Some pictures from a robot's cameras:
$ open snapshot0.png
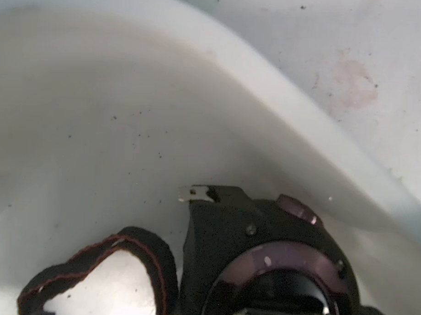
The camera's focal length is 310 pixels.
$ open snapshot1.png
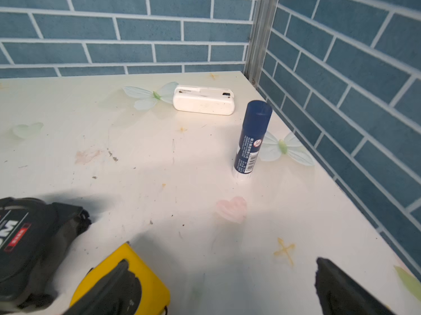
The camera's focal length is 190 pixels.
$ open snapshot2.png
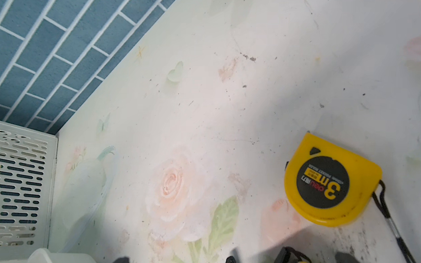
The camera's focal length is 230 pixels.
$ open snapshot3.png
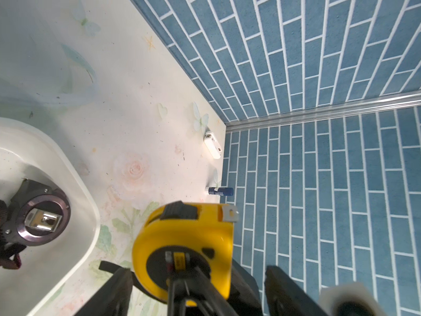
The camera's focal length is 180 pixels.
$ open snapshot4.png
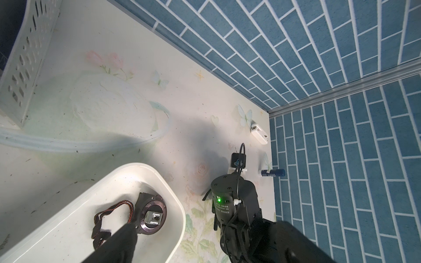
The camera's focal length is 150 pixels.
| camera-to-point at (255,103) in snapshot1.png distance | 0.190 metres |
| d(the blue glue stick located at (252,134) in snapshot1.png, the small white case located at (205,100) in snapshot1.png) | 0.153 metres |
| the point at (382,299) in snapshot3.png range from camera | 0.483 metres |
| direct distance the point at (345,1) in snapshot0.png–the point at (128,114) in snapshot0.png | 0.090 metres |
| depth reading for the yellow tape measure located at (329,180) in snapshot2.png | 0.152 metres |
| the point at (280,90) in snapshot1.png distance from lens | 0.430 metres |
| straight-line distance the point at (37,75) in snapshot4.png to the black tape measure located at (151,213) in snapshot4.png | 0.270 metres |
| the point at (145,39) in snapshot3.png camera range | 0.388 metres |
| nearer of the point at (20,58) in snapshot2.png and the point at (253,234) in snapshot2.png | the point at (253,234) in snapshot2.png |
